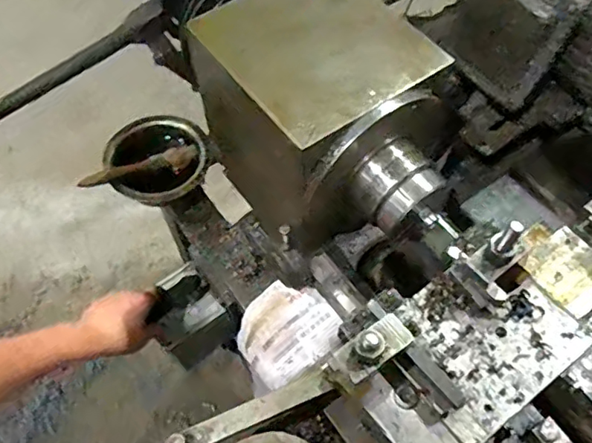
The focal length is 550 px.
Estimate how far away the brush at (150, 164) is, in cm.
69.8
